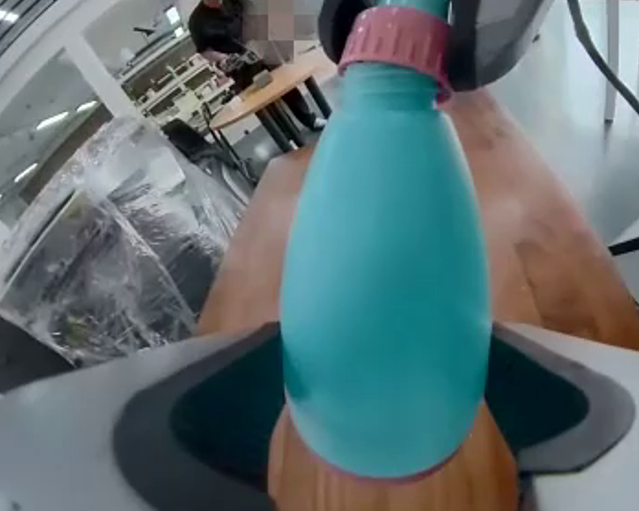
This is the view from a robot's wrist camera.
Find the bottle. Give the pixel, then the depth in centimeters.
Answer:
(386, 282), 6.2 centimeters
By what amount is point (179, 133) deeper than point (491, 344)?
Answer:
Something like 127.1 centimeters.
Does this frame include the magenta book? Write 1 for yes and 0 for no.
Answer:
0
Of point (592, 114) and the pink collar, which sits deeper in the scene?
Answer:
Point (592, 114) is the more distant one.
